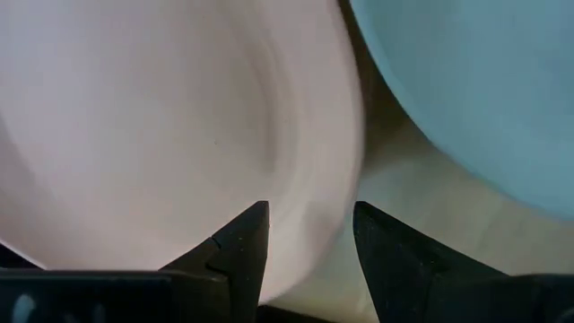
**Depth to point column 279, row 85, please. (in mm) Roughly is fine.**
approximately 110 millimeters

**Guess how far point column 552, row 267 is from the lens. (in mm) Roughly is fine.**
approximately 126 millimeters

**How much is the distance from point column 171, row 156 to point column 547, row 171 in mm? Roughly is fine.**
approximately 145 millimeters

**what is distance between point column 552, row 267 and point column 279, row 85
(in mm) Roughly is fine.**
approximately 142 millimeters

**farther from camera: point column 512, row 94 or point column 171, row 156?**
point column 171, row 156

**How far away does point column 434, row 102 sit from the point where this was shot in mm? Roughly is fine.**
approximately 85 millimeters

